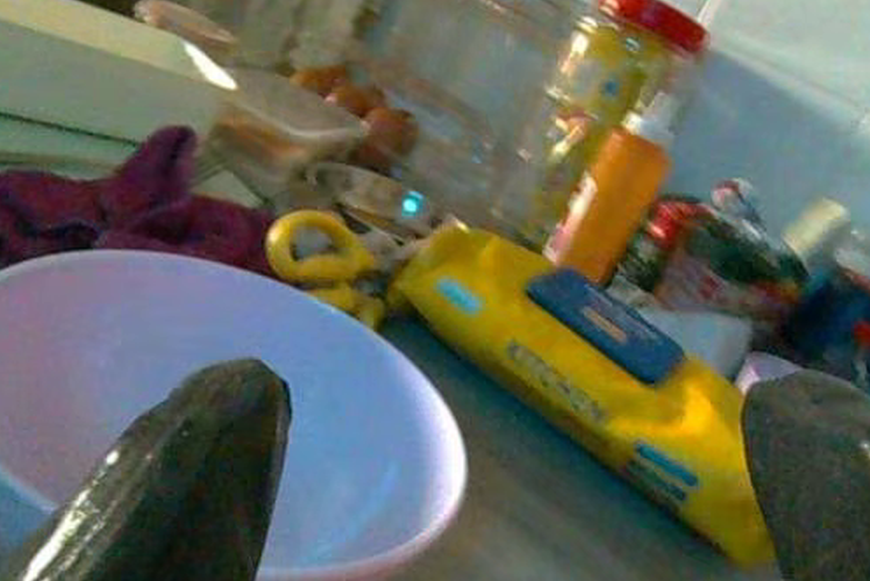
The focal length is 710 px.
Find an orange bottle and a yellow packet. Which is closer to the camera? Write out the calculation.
Orange bottle: at (627, 172), depth ≈ 48.3 cm
Yellow packet: at (670, 432), depth ≈ 32.5 cm
Depths: 32.5 < 48.3
Closer to the camera: yellow packet
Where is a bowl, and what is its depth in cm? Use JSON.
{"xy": [62, 344], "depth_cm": 21.4}
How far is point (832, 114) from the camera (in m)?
0.583
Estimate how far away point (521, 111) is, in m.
0.664
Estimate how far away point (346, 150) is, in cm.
59.3
